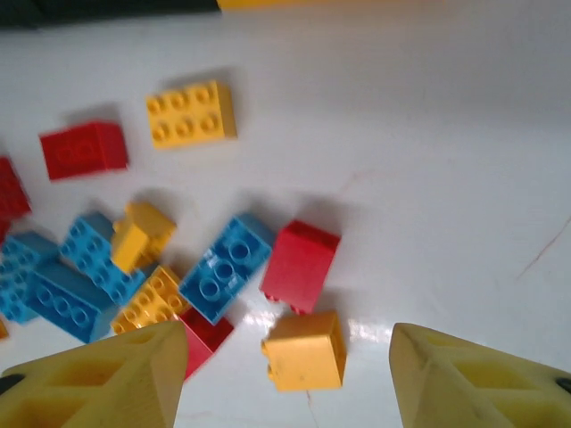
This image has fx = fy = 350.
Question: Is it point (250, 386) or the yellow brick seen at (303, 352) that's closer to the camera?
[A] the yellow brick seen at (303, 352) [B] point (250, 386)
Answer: A

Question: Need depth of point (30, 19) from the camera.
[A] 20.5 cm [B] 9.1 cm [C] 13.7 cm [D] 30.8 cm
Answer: A

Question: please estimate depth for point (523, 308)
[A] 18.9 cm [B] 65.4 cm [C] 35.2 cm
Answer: A

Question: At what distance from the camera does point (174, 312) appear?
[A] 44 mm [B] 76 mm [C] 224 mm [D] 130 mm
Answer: C

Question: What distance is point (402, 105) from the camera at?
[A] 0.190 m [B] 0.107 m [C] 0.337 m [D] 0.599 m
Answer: A

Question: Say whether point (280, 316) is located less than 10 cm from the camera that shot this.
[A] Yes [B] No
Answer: B

